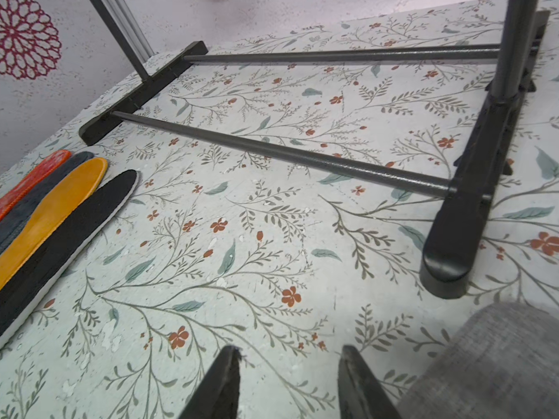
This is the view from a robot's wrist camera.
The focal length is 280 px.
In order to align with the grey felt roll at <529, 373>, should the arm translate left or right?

Right, judging by the image.

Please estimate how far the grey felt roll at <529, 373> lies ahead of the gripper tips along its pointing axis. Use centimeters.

1.0 cm forward.

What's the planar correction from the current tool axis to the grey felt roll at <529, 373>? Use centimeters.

It's 9.8 cm right and 2.0 cm down.

